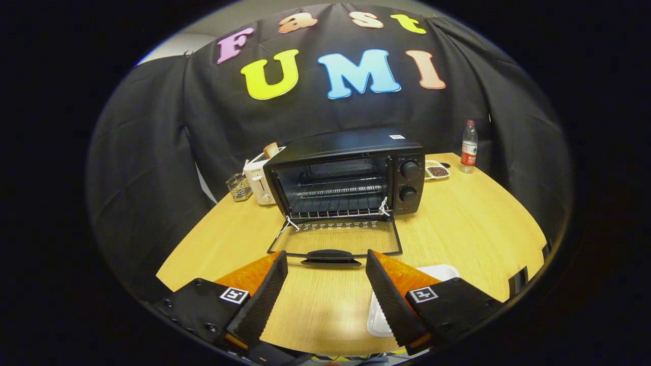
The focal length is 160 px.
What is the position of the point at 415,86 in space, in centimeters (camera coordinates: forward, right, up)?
(57.7, 42.1, 56.4)

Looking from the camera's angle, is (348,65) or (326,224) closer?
(326,224)

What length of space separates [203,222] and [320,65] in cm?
90.3

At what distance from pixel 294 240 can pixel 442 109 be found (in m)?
0.950

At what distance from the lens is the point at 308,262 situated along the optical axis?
0.270m

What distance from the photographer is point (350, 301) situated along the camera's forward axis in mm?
198

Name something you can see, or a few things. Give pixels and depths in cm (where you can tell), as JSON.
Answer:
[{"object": "white plastic tray", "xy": [437, 272]}, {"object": "black toaster oven", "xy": [350, 173]}, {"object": "round wooden table", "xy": [473, 223]}, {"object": "white pop-up toaster", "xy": [259, 182], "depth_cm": 46.3}]

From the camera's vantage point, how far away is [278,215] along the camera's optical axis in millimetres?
461

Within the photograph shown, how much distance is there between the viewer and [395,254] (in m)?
0.270

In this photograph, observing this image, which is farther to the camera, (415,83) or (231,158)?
(231,158)

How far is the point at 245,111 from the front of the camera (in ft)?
2.145

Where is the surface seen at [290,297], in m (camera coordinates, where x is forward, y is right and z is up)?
(0.210, -0.069, -0.222)

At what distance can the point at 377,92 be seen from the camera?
0.618 meters

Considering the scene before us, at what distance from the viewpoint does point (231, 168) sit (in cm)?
80.0

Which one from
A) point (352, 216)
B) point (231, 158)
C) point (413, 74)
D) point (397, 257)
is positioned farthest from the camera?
point (231, 158)

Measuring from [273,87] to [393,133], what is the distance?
1.999 ft

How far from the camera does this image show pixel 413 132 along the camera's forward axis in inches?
27.81

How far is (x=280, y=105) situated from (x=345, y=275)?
0.779m
